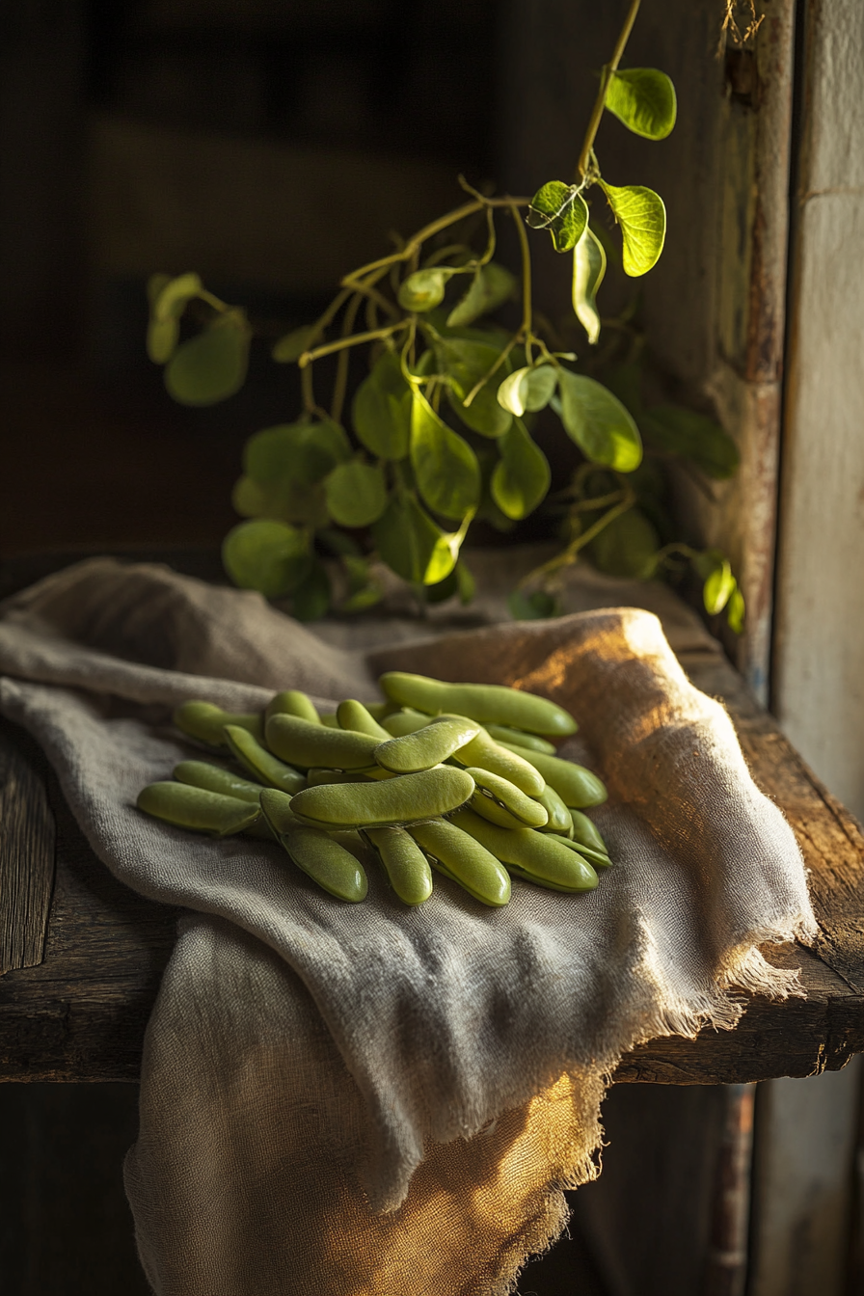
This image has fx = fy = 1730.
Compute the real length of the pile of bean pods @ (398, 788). 16.6 cm
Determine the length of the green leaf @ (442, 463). 5.7 cm
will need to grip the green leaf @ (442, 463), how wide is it 2.7 cm
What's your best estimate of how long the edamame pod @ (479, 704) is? 8.1 cm
